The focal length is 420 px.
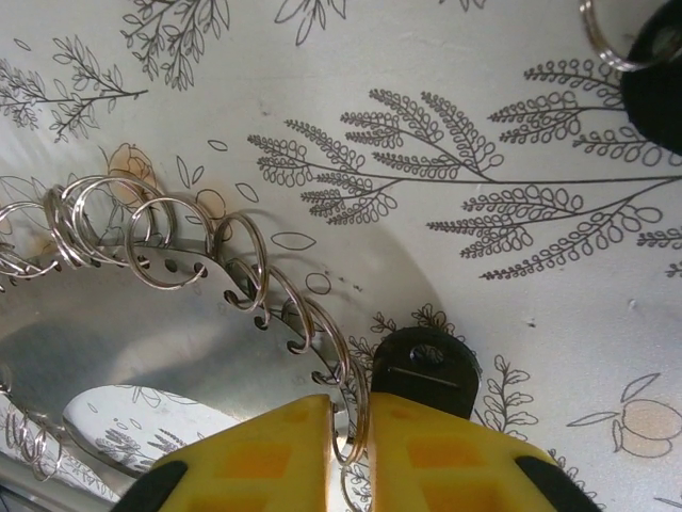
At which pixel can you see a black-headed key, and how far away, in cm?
(426,368), 8.8 cm

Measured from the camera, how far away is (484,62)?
65 millimetres

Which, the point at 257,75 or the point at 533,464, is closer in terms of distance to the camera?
the point at 533,464

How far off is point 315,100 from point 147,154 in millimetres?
49

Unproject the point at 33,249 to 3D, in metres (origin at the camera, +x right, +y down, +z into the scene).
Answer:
(-0.106, -0.002, 0.140)

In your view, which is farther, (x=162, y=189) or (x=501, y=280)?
(x=162, y=189)

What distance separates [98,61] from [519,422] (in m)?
0.125

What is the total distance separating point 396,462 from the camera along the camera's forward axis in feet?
0.207

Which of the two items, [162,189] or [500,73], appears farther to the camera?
[162,189]

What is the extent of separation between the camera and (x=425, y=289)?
3.32 inches

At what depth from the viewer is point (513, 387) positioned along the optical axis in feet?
0.276

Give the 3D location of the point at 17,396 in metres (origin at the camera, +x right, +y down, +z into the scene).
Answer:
(-0.149, 0.064, 0.188)

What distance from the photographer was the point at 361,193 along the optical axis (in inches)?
3.23

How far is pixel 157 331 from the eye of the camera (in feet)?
0.410

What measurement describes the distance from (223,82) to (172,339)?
76 millimetres

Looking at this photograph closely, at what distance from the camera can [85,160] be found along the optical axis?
11.2 centimetres

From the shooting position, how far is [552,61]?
61 mm

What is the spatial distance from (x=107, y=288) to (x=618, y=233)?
5.20 inches
